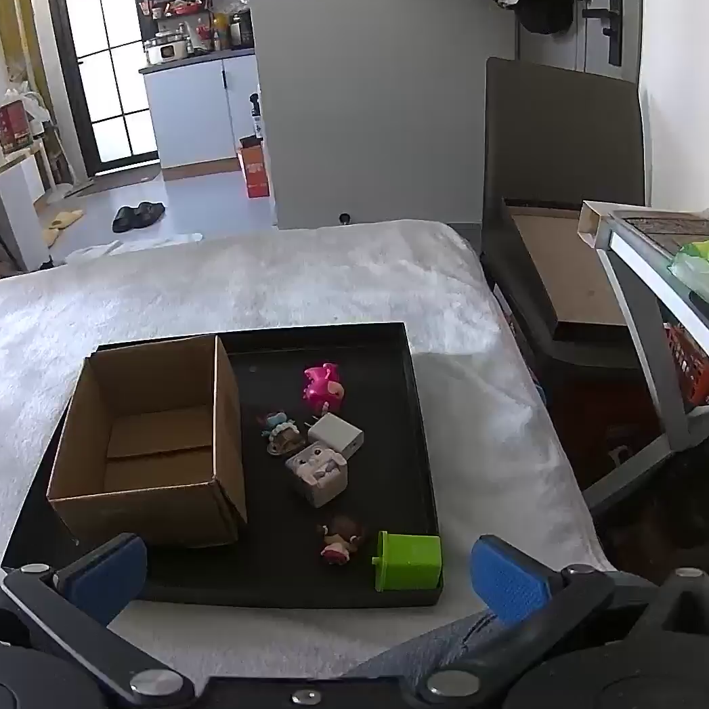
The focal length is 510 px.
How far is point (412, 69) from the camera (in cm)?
139.0
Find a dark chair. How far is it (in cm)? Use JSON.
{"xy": [557, 173], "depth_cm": 84.2}
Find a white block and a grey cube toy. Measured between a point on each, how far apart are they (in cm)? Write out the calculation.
White block: pixel (335, 434), depth ≈ 49.9 cm
Grey cube toy: pixel (318, 475), depth ≈ 44.4 cm
Difference in the image plane ≈ 3.8 cm
Depth difference = 49.9 - 44.4 = 5.5 cm
Distance = sqrt(difference in the image plane^2 + depth difference^2) = sqrt(3.8^2 + 5.5^2) = 6.7 cm
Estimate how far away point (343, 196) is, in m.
1.74
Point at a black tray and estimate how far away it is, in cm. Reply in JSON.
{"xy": [418, 444], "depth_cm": 48.9}
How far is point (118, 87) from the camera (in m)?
2.72
